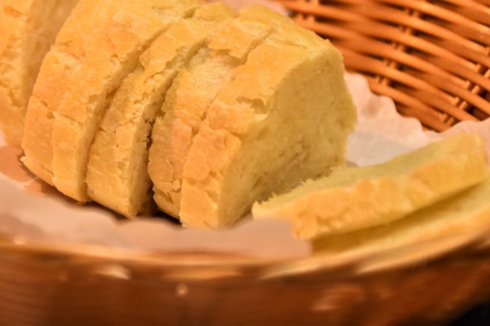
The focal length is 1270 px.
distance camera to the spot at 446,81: 50.6 cm
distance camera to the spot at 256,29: 44.1 cm
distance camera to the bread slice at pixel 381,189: 39.2 cm
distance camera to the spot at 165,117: 43.7 cm
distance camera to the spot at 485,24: 50.7 cm
